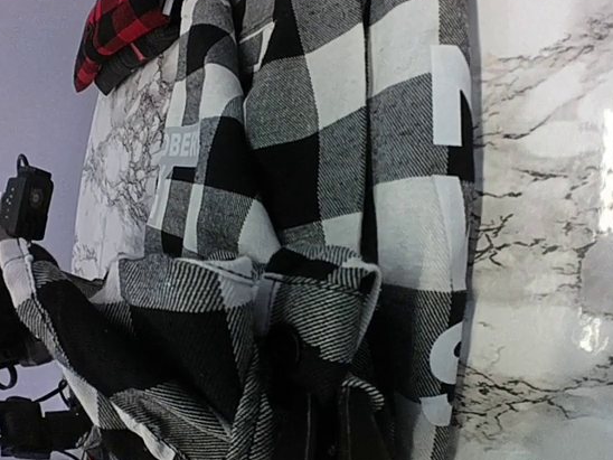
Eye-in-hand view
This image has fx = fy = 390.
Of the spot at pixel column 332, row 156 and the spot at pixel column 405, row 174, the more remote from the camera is the spot at pixel column 332, row 156.
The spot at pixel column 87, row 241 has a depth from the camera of 49cm.
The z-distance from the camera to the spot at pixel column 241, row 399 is 9cm.
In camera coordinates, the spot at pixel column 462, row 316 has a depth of 11cm.
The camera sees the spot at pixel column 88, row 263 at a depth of 48cm.
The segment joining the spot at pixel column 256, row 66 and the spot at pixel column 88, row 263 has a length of 40cm.
